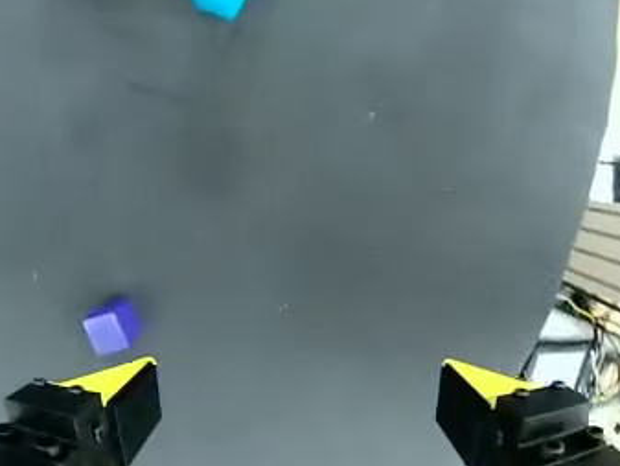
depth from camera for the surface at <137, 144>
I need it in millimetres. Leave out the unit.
250
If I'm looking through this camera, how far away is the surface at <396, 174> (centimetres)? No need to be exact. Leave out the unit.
27
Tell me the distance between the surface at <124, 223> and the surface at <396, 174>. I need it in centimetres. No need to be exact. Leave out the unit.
20
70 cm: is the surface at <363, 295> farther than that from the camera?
no
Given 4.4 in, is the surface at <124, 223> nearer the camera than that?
no
